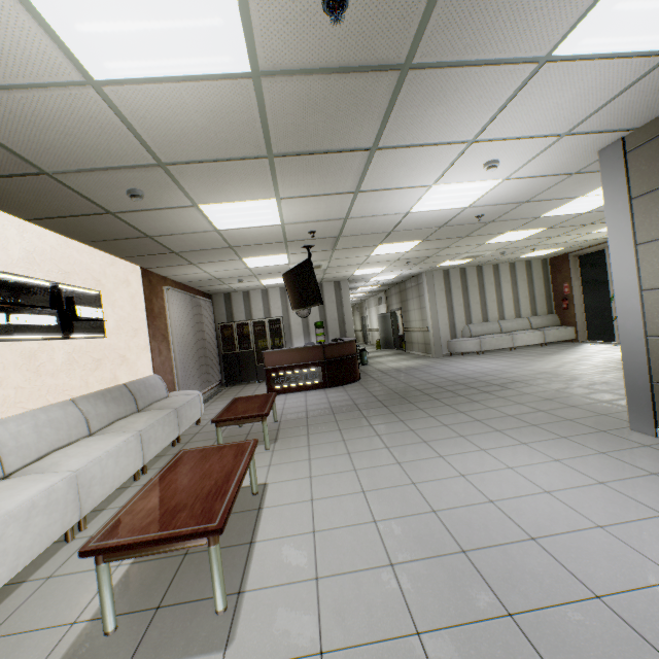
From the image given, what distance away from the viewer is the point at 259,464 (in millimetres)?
4152

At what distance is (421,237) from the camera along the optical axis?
7020 millimetres

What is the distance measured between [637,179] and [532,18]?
2580 millimetres

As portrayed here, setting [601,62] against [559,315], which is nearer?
[601,62]

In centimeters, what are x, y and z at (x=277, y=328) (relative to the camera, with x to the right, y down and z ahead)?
(-183, -2, 1160)

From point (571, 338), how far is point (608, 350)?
2695 mm

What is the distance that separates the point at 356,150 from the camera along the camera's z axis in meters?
3.22

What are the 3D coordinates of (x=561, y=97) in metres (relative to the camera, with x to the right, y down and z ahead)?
(1.94, -1.94, 2.75)

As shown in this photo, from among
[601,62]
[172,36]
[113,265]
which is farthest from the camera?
[113,265]

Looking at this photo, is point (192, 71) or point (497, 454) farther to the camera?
point (497, 454)

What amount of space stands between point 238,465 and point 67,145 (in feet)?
9.61

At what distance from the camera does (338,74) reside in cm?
221

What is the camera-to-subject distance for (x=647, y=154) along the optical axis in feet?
11.1

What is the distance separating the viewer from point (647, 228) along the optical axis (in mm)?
3453

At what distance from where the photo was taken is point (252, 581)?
219 cm

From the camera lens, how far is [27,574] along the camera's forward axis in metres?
2.55

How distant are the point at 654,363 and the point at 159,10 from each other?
514 cm

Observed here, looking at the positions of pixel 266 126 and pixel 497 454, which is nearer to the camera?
pixel 266 126

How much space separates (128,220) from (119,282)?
6.73 feet

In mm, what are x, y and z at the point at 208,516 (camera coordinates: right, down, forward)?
(-754, 1164, 2053)

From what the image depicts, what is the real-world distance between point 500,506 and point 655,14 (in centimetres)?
350

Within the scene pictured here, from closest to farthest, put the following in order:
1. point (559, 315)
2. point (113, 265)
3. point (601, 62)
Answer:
point (601, 62) → point (113, 265) → point (559, 315)

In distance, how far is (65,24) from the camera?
1662 mm
